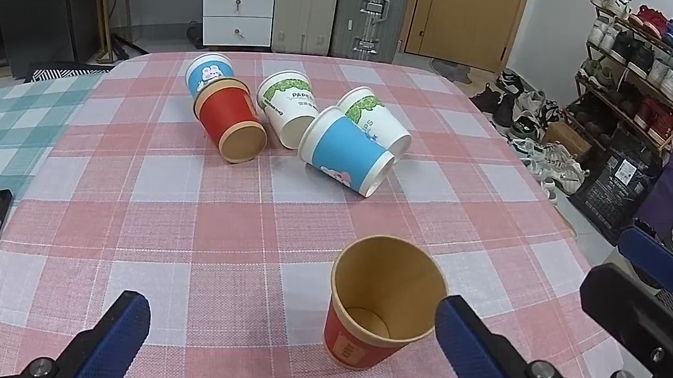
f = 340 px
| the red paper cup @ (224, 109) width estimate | 0.06 metres. |
